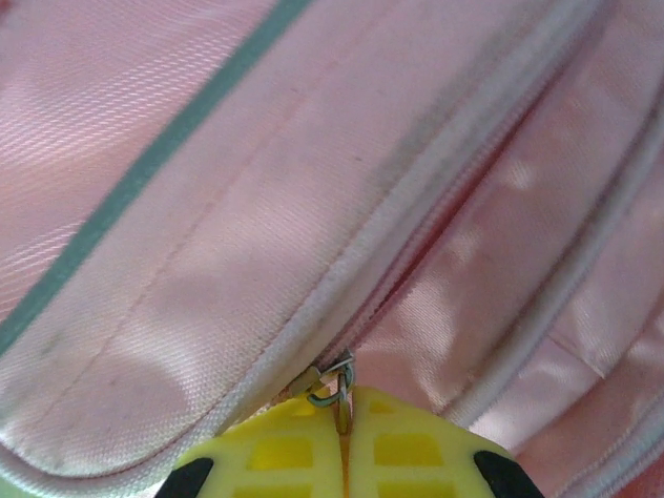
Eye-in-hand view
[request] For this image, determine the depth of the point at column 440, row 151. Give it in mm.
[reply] 79 millimetres.
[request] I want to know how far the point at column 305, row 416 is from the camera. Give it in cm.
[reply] 7.7 centimetres.
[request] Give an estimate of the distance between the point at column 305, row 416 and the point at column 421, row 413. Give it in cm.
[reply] 2.2 centimetres.
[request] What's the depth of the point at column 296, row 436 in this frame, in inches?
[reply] 2.8 inches.
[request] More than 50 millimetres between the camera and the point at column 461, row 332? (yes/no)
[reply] Yes.
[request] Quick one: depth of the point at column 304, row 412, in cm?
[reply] 7.9 centimetres.
